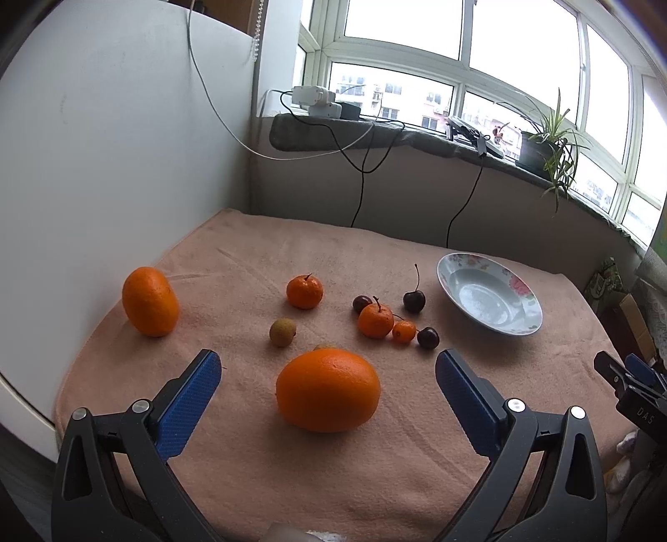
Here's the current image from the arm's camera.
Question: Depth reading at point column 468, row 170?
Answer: Depth: 48.5 centimeters.

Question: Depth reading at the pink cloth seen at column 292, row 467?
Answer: Depth: 14.6 centimeters.

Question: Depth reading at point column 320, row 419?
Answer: Depth: 15.3 centimeters.

